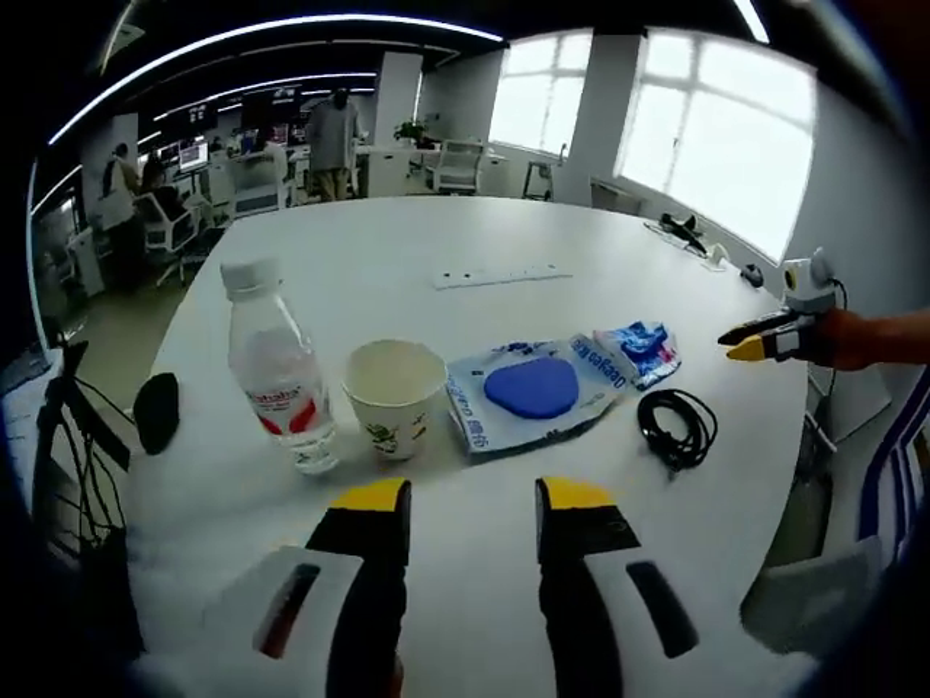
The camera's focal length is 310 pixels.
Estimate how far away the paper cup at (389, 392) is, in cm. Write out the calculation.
Physical span ~ 7.8 cm
Edge pixels: (372, 441), (407, 342)
Span in the image = sqrt((407 - 372)**2 + (441 - 342)**2) = 105 px
Depth = focal length * physical span / span in the image = 310 * 7.8 / 105 = 23.0 cm
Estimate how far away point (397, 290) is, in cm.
43.6
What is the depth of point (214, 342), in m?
0.291
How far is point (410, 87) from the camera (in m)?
3.914
